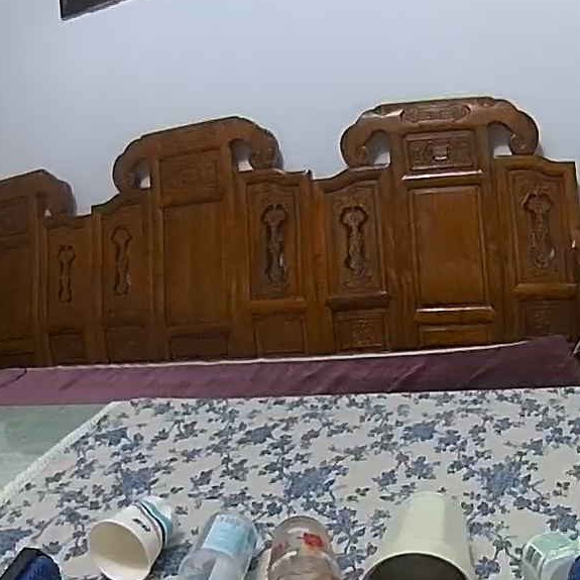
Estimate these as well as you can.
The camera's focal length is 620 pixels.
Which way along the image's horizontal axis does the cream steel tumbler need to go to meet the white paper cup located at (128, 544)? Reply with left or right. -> Left.
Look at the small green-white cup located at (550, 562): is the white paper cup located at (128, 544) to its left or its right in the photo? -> Left.
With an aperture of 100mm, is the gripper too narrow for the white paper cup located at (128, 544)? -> No.
